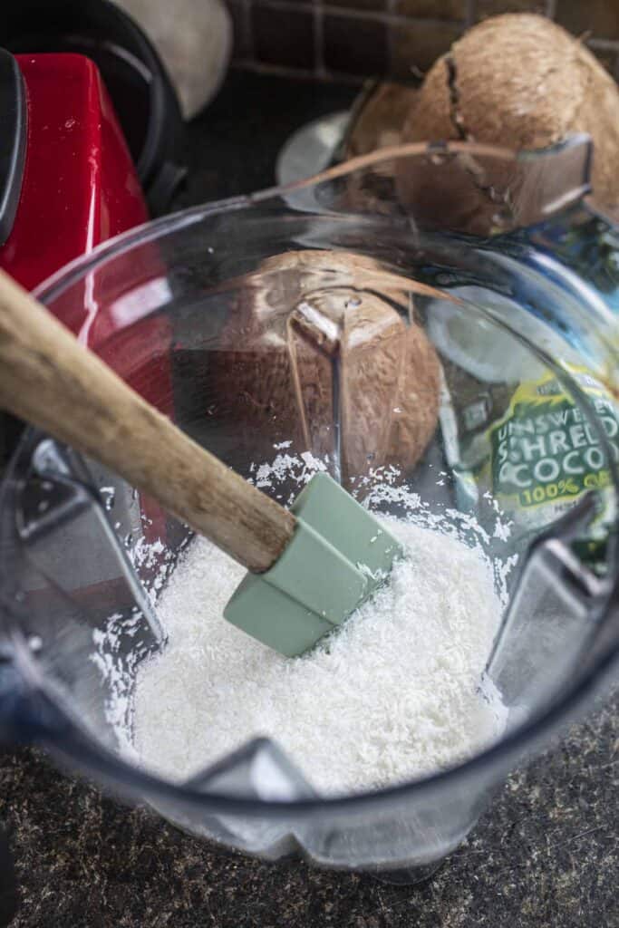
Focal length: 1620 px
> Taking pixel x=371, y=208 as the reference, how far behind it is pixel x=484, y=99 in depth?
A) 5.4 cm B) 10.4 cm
B)
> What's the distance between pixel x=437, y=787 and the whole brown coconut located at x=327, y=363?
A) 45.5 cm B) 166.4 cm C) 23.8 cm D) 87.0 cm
C)
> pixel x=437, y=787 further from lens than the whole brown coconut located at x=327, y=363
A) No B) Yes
A)
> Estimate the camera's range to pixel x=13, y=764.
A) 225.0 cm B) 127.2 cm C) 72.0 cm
C)
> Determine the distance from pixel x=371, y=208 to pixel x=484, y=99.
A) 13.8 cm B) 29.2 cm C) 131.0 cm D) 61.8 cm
A)
